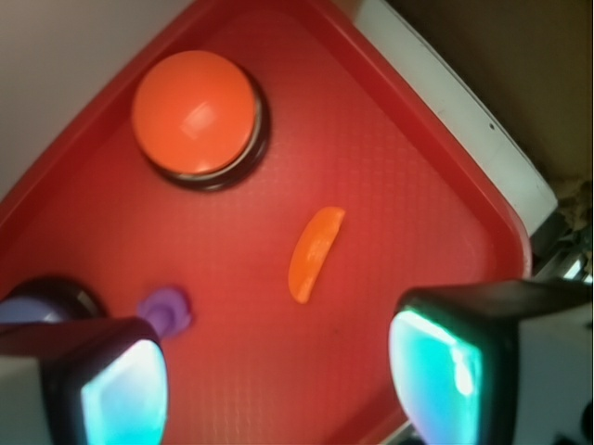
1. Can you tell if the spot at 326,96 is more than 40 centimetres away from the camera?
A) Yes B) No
B
